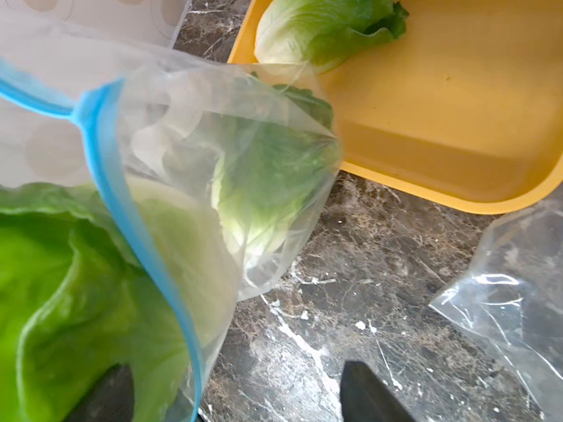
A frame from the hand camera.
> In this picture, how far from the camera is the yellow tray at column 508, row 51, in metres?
Looks like 0.342 metres.
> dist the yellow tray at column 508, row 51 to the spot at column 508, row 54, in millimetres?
It comes to 3 millimetres.
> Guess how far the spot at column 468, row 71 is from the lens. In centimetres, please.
Roughly 35.6 centimetres from the viewpoint.
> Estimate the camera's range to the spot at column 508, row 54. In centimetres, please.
Estimated at 34.2 centimetres.
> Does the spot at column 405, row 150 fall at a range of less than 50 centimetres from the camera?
yes
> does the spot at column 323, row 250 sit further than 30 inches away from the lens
no
